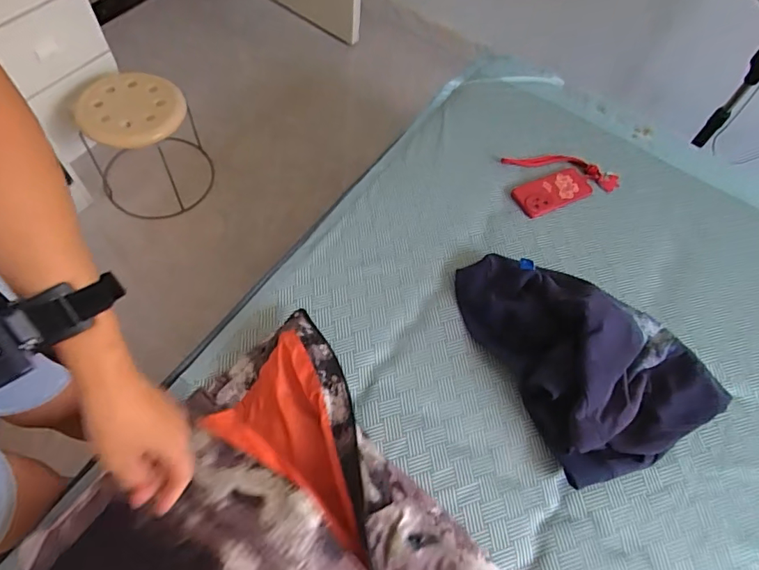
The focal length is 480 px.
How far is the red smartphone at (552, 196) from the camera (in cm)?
100.8
